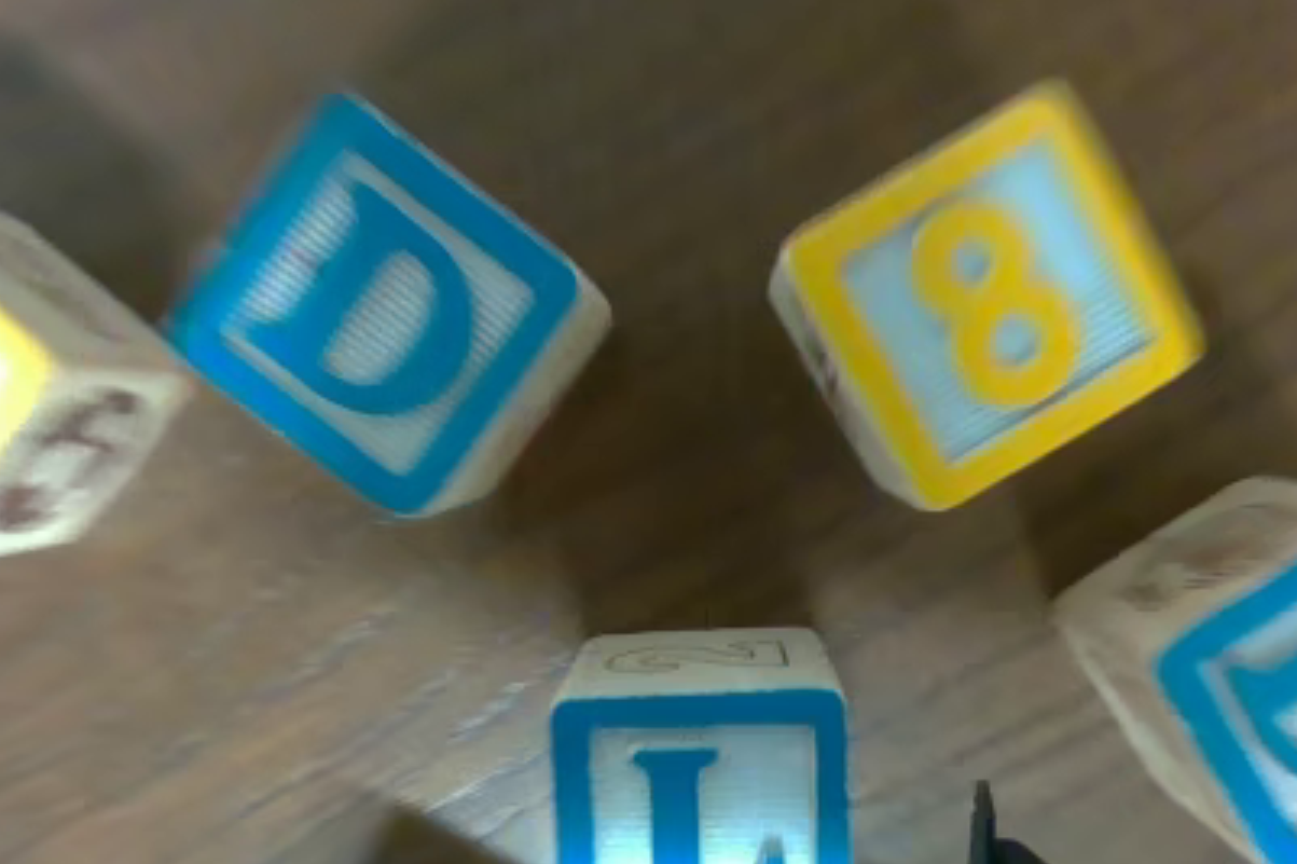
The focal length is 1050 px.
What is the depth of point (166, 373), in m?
0.126
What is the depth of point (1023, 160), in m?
0.097
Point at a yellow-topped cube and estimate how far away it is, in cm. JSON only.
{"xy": [975, 292], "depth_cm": 9.9}
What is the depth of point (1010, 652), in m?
0.136
